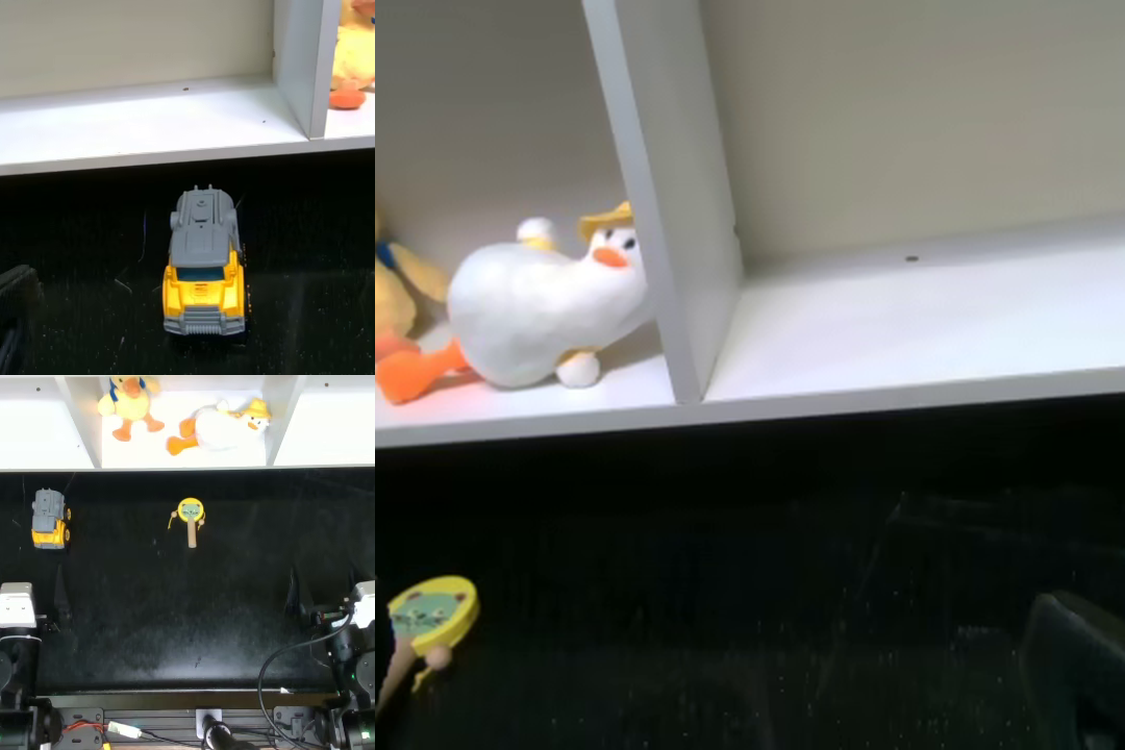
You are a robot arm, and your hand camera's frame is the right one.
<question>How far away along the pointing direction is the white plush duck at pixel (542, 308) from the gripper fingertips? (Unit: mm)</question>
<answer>Around 242 millimetres to go.</answer>
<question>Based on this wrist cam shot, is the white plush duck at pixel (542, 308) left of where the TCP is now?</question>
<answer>Yes.</answer>
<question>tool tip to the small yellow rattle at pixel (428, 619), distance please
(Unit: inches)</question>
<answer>It measures 11 inches.</answer>
